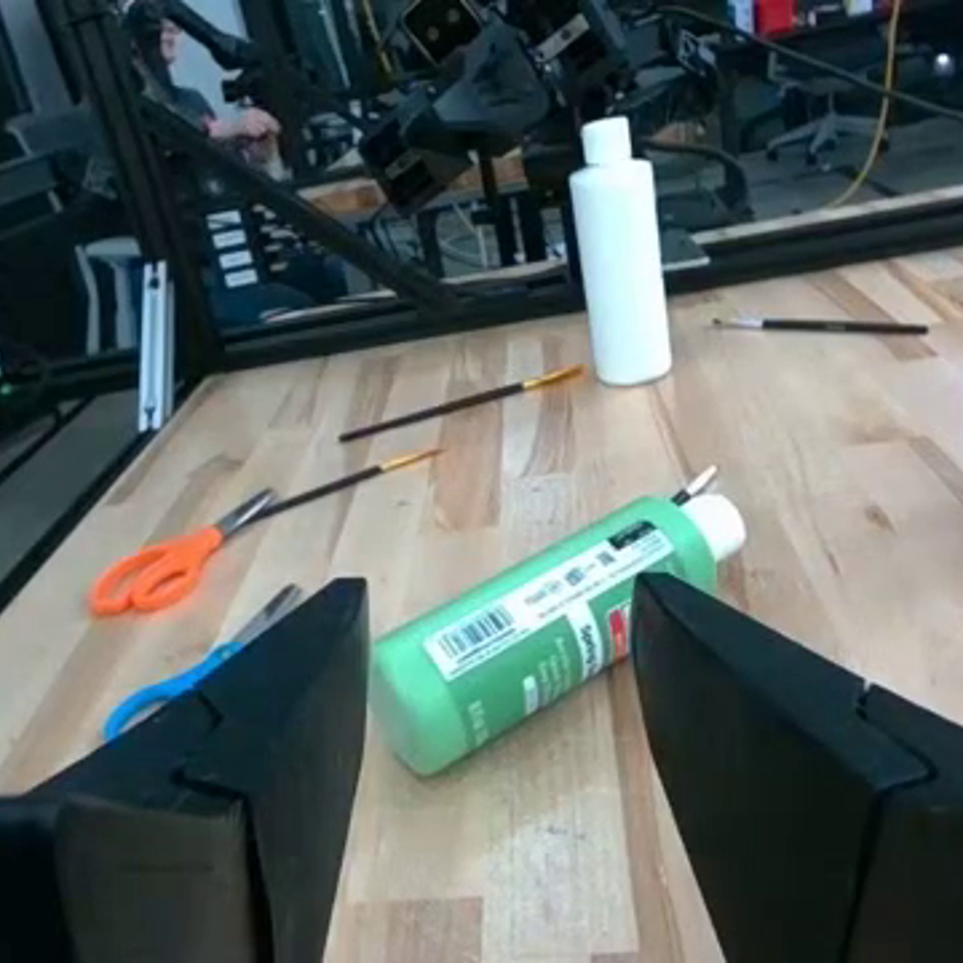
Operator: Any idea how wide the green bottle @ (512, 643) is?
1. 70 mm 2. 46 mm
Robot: 2. 46 mm
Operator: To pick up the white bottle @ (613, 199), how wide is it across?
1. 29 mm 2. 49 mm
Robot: 2. 49 mm
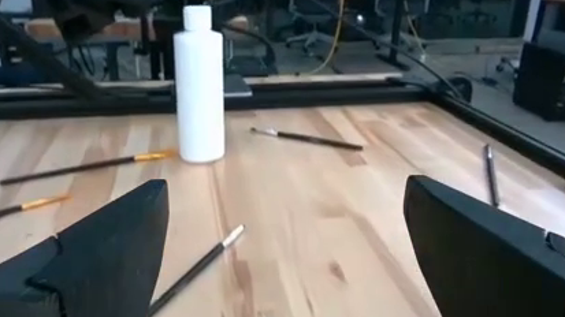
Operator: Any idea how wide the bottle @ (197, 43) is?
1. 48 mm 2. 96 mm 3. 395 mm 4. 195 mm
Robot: 1. 48 mm
